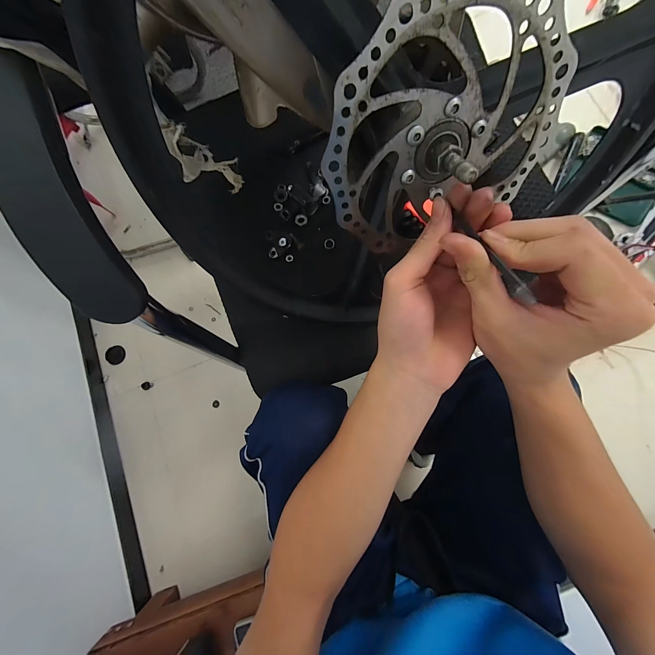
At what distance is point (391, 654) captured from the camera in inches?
10.15

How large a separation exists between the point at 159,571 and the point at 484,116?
1072 mm

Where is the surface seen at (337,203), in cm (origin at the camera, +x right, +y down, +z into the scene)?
(0.7, -8.7, 19.4)

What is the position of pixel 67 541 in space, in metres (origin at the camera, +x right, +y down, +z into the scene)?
(-0.495, 0.409, 0.530)

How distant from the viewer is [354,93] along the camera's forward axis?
0.489 ft

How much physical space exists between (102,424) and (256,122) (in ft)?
2.859

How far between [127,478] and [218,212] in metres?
0.787

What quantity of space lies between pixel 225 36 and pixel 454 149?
0.627 ft

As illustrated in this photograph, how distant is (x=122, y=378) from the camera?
31.65 inches

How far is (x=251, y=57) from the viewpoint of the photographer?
0.221m

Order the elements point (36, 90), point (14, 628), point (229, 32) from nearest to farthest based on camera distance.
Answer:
point (36, 90) < point (229, 32) < point (14, 628)

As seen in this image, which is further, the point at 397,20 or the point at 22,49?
the point at 22,49

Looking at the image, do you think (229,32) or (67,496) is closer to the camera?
(229,32)

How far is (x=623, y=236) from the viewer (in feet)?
2.190

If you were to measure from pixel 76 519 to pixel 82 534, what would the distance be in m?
0.043

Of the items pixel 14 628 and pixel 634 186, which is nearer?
pixel 14 628

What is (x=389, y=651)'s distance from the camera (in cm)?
26.1

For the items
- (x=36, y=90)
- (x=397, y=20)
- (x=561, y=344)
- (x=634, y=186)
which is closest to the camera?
(x=397, y=20)

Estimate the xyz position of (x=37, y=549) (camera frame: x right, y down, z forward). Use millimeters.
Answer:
(-486, 372, 465)

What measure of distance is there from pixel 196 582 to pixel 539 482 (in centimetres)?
92.4

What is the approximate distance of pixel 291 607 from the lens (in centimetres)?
21.9

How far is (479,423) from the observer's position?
0.371 m

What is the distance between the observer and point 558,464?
0.216 meters
